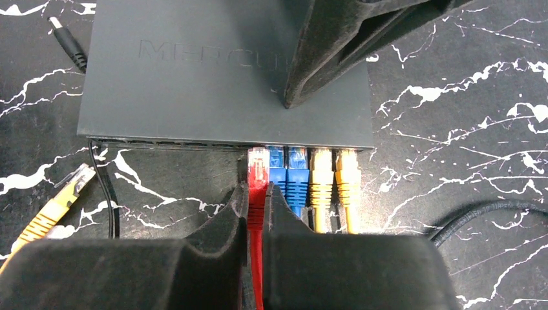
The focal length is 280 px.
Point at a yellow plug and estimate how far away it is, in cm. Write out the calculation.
Location: (349, 172)
Edge pixels: (338, 191), (360, 191)
Apparent size = 360 - 338 = 22 px
Actual size ≈ 1.3 cm
Depth = focal length * actual size / apparent size = 280 * 1.3 / 22 = 16.5 cm
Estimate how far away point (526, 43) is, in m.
0.246
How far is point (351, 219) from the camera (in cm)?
16.6
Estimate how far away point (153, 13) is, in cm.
15.4
